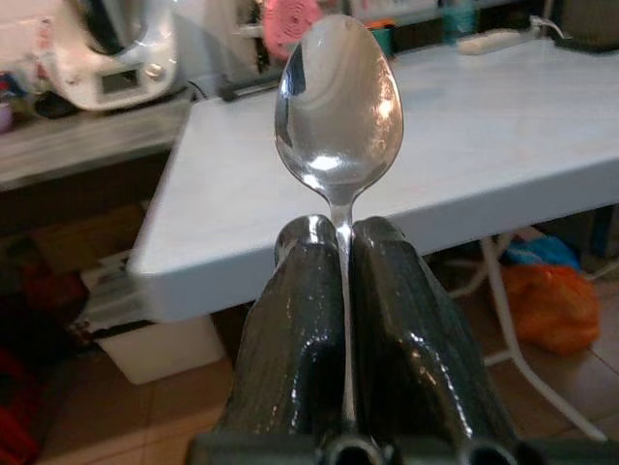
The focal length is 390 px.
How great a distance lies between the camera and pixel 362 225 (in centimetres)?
10.3

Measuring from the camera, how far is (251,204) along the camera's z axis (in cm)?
33.2

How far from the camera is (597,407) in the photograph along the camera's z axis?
2.773ft

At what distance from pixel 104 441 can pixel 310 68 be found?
3.869 ft

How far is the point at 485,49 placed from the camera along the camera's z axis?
2.585 ft

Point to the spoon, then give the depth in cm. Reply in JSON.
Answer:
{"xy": [338, 106], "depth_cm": 11.6}

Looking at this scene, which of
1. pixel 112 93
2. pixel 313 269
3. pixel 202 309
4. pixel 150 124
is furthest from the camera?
pixel 112 93

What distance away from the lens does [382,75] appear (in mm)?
118

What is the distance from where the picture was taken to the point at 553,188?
28.8 centimetres

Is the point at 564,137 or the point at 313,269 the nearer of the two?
the point at 313,269

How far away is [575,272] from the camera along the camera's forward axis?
95.7 centimetres

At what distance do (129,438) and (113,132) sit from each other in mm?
758

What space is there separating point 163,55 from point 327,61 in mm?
963

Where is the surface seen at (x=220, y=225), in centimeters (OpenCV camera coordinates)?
(-7.1, -0.2, 31.0)

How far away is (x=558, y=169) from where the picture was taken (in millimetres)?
290

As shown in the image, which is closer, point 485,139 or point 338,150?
point 338,150

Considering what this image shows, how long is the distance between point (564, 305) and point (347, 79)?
1.024 m

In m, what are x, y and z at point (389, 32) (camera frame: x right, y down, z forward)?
(0.173, -0.422, 0.843)
